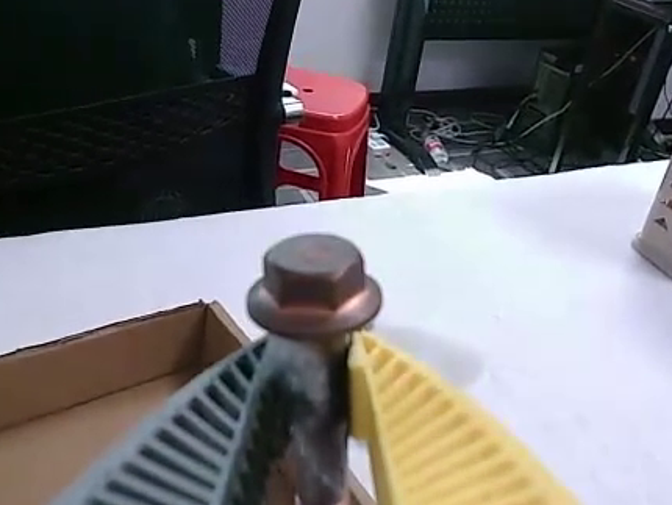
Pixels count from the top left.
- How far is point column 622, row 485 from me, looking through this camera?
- 358 mm
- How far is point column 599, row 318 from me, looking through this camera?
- 472 mm
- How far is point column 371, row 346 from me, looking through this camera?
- 122 mm
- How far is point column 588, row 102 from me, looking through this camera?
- 2035 mm
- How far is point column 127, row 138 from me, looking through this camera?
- 789 mm
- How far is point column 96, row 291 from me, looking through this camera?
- 436 mm
